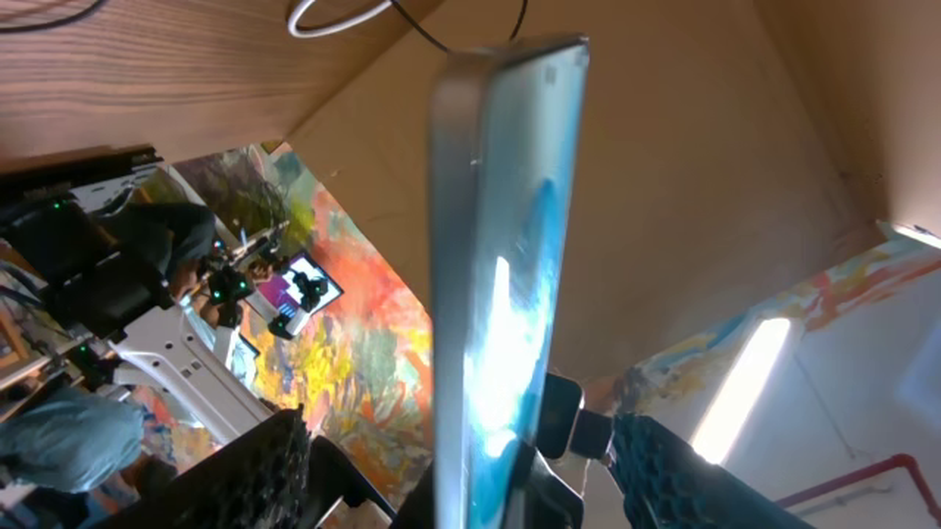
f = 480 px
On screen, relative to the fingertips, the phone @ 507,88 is higher.
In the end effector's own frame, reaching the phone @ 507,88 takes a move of 0.6 cm to the right, 6.5 cm up and 0.1 cm forward.
